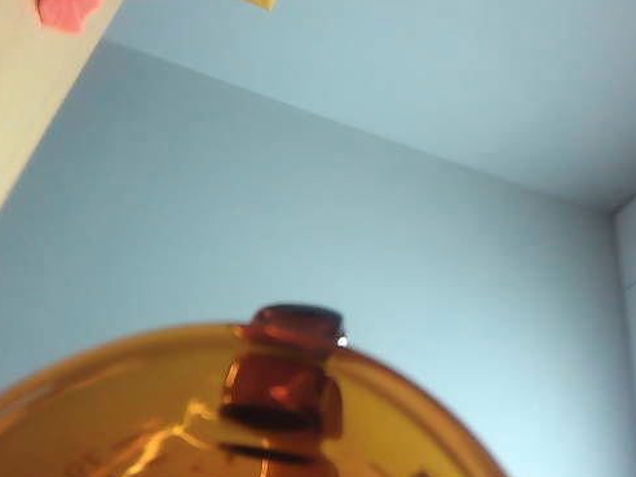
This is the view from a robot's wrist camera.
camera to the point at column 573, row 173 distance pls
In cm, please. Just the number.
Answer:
256
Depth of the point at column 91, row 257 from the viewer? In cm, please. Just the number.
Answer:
191
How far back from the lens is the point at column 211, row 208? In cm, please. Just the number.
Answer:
214
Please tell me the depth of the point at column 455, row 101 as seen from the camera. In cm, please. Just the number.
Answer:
237
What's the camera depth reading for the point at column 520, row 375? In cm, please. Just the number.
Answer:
212
